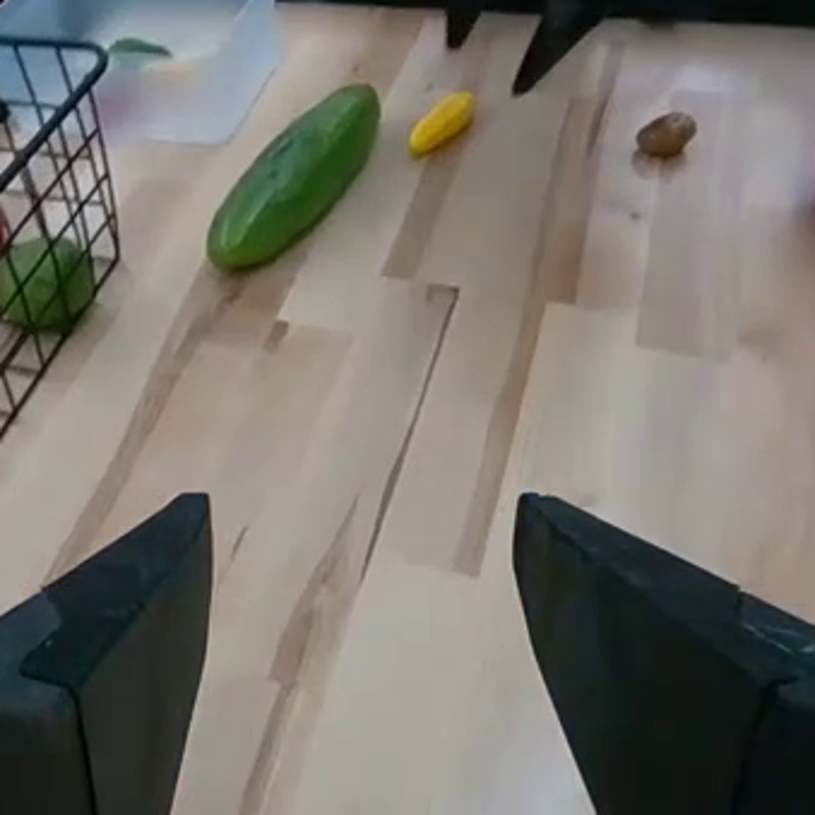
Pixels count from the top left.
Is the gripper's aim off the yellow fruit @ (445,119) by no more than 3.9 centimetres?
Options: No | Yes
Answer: No
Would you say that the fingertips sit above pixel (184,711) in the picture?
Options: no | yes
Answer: yes
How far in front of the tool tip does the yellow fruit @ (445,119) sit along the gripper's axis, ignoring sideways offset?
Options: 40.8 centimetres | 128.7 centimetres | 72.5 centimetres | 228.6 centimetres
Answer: 40.8 centimetres
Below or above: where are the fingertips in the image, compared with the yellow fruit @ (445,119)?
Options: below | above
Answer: below
